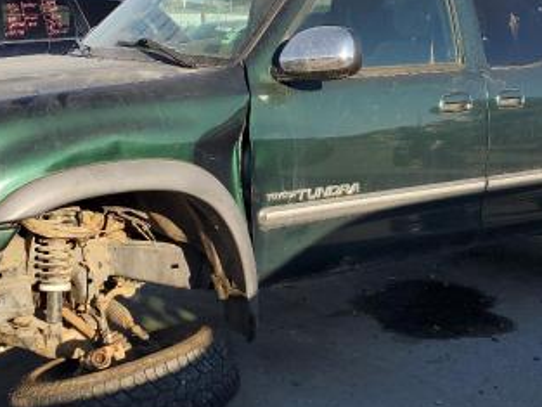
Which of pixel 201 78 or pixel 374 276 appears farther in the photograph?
pixel 374 276

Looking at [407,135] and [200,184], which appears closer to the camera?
[200,184]

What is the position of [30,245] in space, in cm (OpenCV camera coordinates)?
(-85, 15, 304)

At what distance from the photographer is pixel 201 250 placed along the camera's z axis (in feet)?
11.2

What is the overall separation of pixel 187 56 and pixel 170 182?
82cm

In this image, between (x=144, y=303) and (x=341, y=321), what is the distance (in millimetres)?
1276

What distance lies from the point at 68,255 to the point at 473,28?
7.40 ft

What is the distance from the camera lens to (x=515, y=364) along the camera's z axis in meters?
4.15

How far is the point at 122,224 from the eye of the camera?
3.34 metres

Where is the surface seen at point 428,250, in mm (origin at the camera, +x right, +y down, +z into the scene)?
(759, 225, 4098)

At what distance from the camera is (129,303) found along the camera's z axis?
3976 millimetres

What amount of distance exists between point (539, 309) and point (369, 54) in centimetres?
205

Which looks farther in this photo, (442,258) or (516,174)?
(442,258)

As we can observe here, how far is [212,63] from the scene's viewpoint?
351 cm

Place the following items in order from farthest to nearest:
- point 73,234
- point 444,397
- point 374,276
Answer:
point 374,276 → point 444,397 → point 73,234

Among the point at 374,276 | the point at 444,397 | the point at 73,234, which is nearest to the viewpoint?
the point at 73,234

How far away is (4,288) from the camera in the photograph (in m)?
2.95

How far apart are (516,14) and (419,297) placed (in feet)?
5.77

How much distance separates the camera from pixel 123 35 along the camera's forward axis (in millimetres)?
4139

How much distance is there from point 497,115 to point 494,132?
0.28 feet

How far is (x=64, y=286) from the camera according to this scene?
120 inches

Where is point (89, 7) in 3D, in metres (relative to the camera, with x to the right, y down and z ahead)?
(-1.67, -1.79, 7.85)

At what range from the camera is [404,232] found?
12.9 ft
